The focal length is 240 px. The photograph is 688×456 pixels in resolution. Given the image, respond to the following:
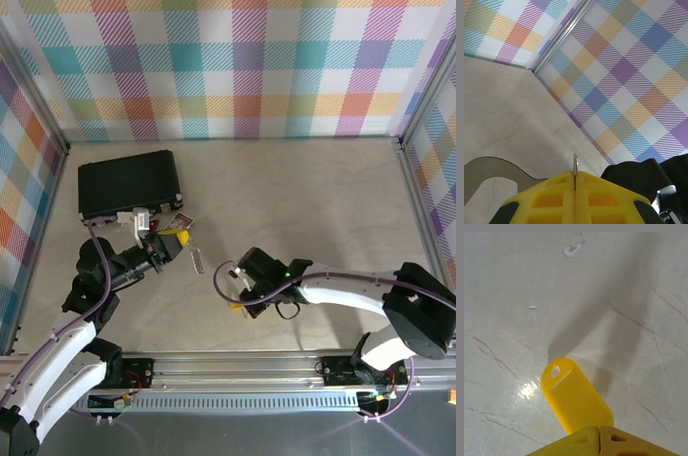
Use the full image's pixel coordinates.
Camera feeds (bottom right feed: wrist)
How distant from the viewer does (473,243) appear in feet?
0.448

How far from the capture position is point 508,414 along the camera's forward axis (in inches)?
5.35

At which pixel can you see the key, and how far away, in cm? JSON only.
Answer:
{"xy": [574, 396], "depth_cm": 11.2}

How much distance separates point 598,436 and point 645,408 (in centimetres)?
4.3

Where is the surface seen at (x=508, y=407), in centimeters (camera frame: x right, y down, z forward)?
(-3.7, 3.5, 13.6)

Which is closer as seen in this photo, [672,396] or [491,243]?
[672,396]

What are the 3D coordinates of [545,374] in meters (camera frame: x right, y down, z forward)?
(-0.015, 0.015, 0.124)

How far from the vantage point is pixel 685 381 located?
0.108m

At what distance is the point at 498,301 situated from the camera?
0.440 feet

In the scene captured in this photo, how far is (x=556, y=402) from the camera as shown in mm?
114

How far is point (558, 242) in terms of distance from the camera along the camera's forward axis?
12.3cm

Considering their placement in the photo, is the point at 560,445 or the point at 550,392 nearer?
the point at 560,445

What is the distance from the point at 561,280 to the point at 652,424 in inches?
3.31

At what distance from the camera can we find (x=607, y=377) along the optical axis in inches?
4.68

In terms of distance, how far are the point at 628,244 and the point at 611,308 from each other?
0.031 m

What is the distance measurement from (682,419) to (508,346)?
96 mm

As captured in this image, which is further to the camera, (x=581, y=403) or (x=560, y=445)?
(x=581, y=403)

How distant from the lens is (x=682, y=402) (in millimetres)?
109
